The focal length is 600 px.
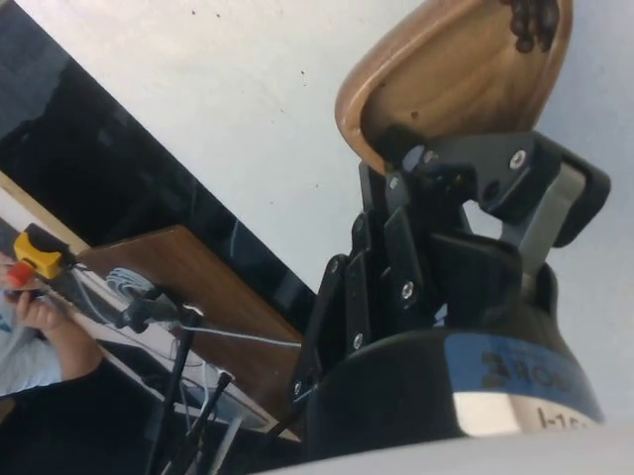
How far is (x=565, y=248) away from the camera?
1.441 feet

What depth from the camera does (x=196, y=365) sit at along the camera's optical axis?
4.312 ft

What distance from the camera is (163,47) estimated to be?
46.9cm

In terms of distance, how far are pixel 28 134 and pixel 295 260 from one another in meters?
1.01

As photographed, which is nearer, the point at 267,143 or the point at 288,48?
the point at 288,48

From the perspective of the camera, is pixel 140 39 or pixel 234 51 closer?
pixel 234 51

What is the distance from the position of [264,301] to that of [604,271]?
1.735 feet

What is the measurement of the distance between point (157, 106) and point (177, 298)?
1.720 feet

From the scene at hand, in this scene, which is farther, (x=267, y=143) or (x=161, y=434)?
(x=161, y=434)

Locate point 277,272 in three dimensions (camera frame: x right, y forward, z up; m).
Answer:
(-0.055, 0.791, -0.033)

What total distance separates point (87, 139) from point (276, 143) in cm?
85.5

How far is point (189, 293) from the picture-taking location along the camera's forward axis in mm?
968

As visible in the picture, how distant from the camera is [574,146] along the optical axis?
0.37 metres

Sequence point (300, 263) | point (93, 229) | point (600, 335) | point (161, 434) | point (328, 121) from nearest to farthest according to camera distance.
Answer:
point (328, 121)
point (600, 335)
point (300, 263)
point (161, 434)
point (93, 229)

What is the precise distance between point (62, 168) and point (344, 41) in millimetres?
1131

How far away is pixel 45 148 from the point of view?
134.8cm

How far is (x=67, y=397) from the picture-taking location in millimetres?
2915

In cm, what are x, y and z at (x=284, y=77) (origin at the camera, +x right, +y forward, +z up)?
(-2.5, 43.5, 12.3)

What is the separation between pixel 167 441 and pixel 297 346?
26.9cm

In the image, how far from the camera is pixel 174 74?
48.9 cm

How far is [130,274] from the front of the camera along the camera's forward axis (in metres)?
1.02

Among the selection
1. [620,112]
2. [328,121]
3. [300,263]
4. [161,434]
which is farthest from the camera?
[161,434]

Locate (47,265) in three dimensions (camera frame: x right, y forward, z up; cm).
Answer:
(-49.1, 109.5, -3.2)
